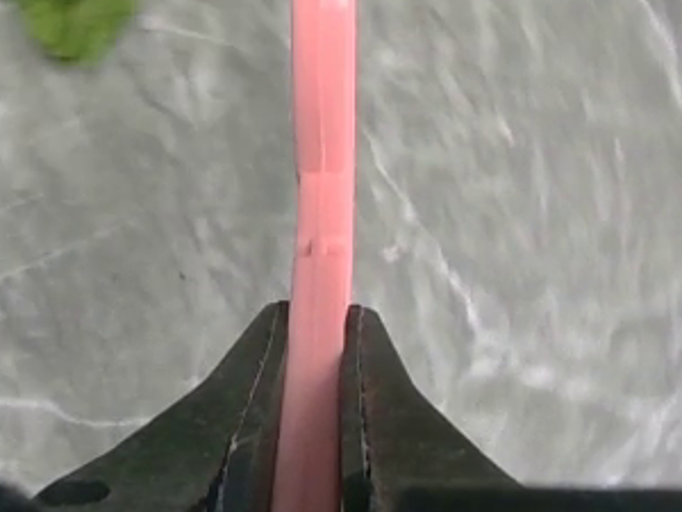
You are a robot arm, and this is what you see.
As far as I can tell, pixel (62, 424) is 13.7 in from the camera.
Comparing pixel (233, 71) with pixel (169, 449), the object at greater depth is pixel (233, 71).
The estimated depth of pixel (189, 344) from the camera is 14.6 in.
